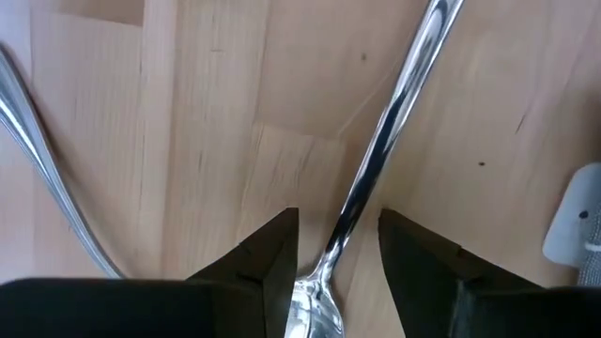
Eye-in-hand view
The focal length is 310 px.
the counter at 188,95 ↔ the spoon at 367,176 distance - 7.2 cm
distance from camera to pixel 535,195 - 9.6 cm
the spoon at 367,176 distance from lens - 10.5 cm
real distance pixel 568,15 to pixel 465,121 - 3.9 cm
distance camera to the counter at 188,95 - 11.3 cm
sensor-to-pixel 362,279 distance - 11.3 cm
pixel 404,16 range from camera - 9.4 cm
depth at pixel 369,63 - 9.9 cm
